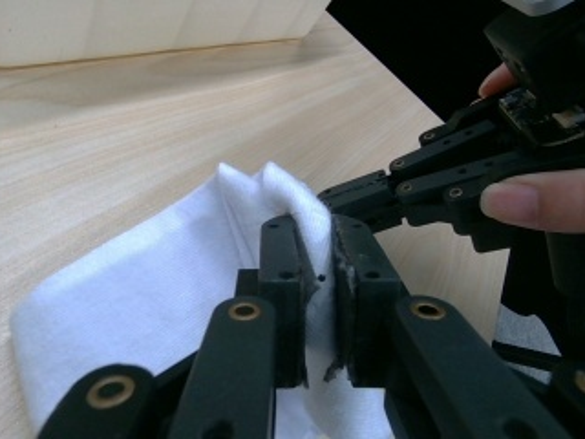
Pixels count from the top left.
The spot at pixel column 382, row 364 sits 77 mm from the camera.
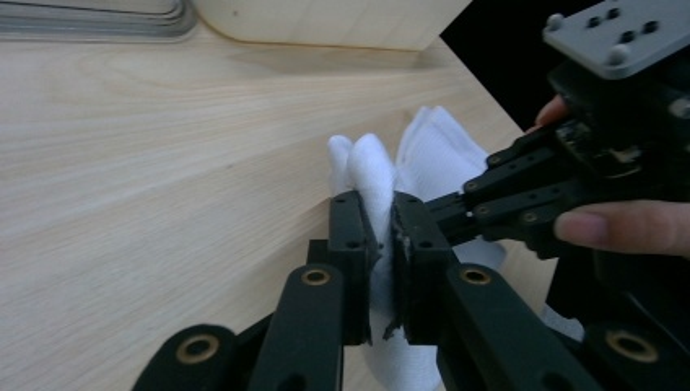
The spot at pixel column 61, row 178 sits 129 mm from the camera.
